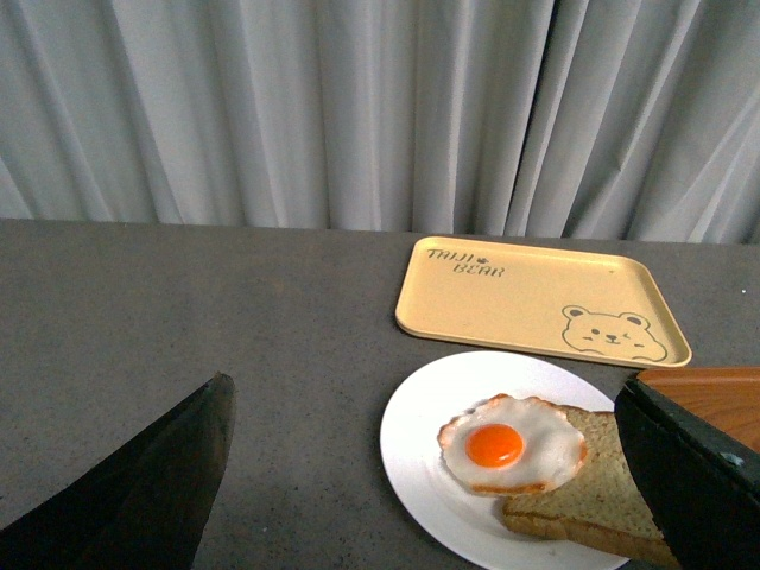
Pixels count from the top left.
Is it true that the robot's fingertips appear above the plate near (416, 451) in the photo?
yes

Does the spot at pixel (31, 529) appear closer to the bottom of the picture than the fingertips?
yes

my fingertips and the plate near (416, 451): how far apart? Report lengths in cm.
28.2 centimeters

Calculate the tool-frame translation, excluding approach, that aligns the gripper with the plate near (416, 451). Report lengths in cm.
right by 2.0 centimeters; down by 21.9 centimeters

